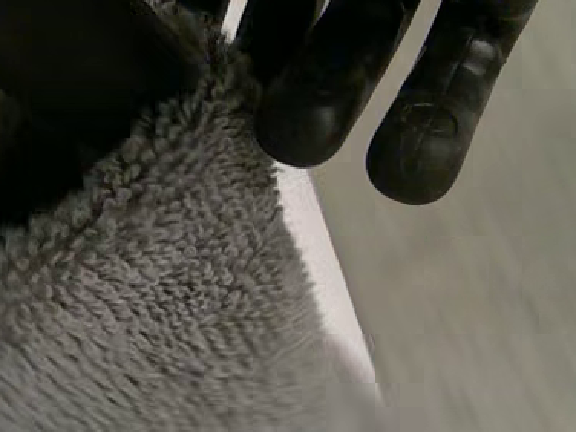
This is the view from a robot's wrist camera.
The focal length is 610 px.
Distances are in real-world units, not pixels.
dist point (555, 301) to point (532, 120) - 17.7 cm.
estimated depth of point (555, 301) - 60.0 cm.
distance from point (426, 426) to point (457, 391) - 4.8 cm.
camera range to point (426, 426) - 63.2 cm.
point (471, 212) camera depth - 63.7 cm.
point (532, 120) depth (from camera) - 62.4 cm.
